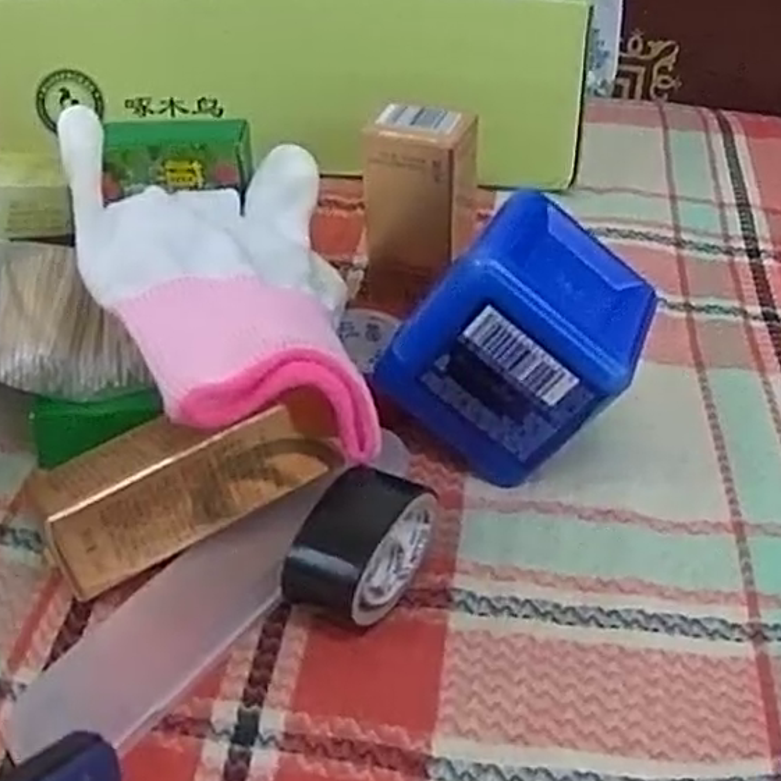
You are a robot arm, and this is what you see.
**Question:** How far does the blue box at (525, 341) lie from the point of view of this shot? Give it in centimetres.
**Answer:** 26.3 centimetres

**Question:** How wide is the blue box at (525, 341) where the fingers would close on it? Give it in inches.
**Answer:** 2.9 inches

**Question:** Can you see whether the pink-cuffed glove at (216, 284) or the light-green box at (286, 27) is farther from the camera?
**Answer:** The light-green box

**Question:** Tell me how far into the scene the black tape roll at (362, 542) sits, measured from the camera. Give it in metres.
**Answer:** 0.235 metres

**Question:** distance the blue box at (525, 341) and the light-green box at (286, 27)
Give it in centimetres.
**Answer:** 22.0 centimetres

